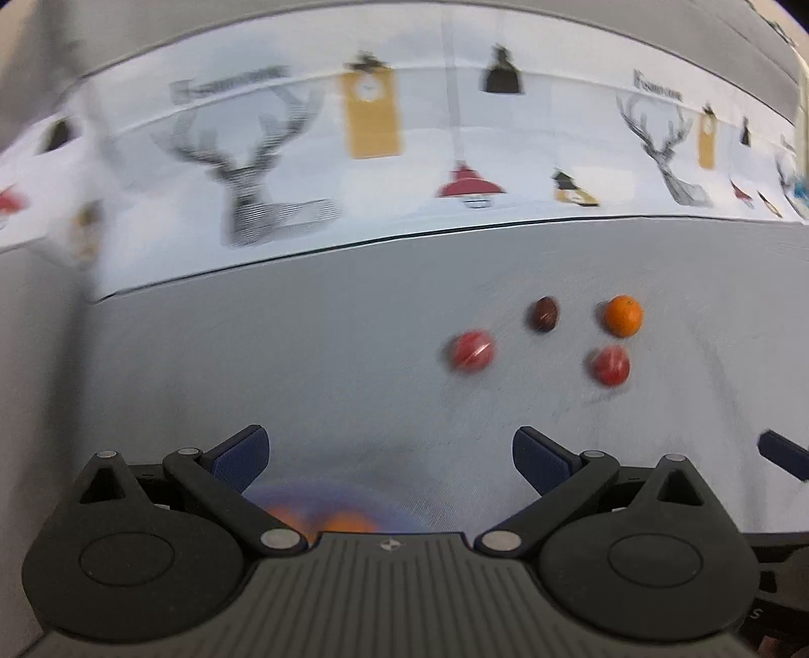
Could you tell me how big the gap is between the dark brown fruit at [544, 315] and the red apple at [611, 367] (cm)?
4.5
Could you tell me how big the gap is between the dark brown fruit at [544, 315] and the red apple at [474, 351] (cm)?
5.0
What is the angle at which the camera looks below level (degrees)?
56
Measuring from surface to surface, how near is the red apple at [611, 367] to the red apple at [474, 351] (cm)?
8.7
